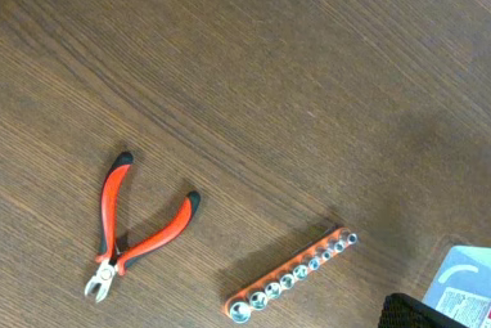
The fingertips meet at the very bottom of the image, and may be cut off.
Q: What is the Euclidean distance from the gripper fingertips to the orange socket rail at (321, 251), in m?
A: 0.268
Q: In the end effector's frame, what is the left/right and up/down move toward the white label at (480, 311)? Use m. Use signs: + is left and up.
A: -0.214, -0.151
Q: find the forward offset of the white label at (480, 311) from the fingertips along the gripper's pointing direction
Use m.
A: 0.154
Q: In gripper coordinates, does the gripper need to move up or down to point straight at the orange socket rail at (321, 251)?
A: down
